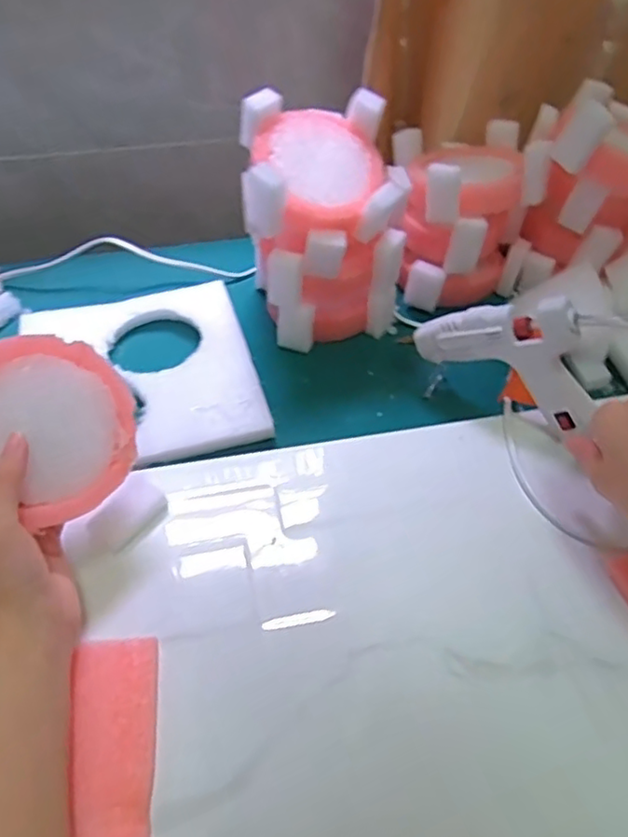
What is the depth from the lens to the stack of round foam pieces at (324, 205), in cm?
51.6
